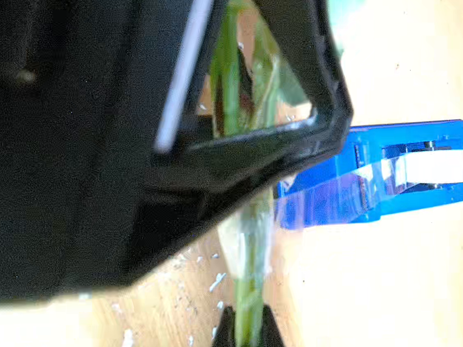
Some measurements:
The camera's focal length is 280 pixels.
[request] The blue tape dispenser is on the left or the right of the end effector?
[reply] right
[request] How far does the arm still need to advance before the fingertips are even with the blue tape dispenser?
[reply] 3.7 inches
